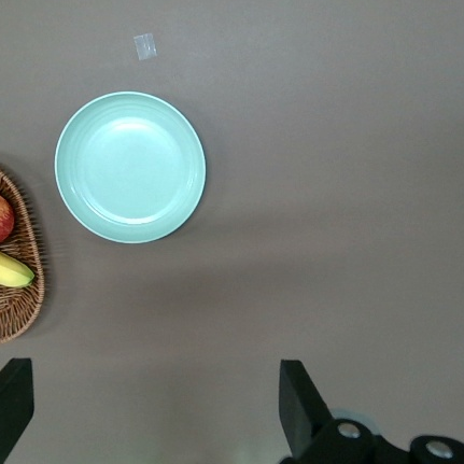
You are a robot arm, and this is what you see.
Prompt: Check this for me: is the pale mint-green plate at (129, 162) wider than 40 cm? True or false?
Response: false

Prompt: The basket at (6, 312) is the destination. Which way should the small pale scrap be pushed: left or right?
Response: left

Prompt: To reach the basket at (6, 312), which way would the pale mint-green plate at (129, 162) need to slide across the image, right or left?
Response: left

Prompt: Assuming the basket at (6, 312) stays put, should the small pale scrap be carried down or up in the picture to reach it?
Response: down

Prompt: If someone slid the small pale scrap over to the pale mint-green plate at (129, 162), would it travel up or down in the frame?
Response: down

